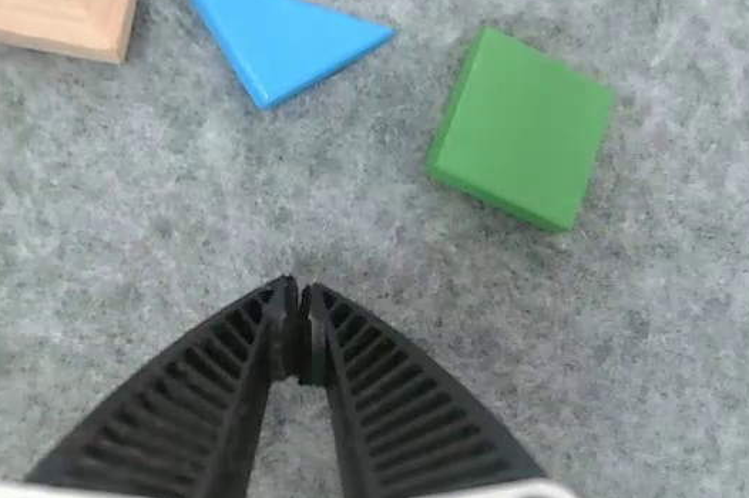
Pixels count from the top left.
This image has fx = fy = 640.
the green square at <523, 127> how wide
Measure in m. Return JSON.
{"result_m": 0.036}

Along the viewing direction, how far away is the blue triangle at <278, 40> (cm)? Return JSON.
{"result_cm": 13.6}

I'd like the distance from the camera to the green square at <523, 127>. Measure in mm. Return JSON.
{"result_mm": 143}

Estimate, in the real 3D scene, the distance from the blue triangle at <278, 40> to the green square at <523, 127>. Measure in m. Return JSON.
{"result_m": 0.057}

